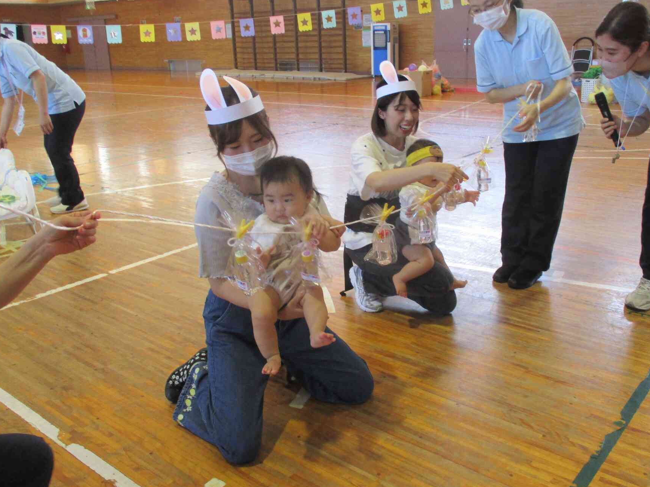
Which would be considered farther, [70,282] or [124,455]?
[70,282]

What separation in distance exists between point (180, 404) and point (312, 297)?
2.02ft

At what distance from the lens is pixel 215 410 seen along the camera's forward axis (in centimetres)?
200

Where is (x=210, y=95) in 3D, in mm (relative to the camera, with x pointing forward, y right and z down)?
(1951, -378, -492)

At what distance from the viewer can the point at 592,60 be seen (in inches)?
436

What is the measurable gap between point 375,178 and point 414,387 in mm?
838

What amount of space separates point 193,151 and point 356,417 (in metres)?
5.54

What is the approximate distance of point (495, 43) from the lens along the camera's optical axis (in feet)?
9.34

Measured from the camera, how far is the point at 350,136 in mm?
7697

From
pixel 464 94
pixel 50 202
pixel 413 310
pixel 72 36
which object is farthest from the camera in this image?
pixel 72 36

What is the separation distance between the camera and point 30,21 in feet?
74.2

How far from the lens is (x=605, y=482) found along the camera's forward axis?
1731mm

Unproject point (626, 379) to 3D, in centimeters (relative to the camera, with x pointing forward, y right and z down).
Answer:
(223, 116, 52)

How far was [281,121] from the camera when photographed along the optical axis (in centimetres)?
914

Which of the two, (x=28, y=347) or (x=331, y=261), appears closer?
(x=28, y=347)

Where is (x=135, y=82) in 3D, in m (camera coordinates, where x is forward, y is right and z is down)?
(17.18, -5.50, -4.69)

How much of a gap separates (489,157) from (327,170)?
73.1 inches

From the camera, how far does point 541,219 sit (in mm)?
2971

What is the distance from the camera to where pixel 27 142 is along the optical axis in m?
8.26

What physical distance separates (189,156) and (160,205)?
2.15m

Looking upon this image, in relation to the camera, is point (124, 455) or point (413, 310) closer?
point (124, 455)

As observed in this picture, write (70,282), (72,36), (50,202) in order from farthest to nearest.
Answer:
1. (72,36)
2. (50,202)
3. (70,282)

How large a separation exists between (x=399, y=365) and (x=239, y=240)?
915 mm
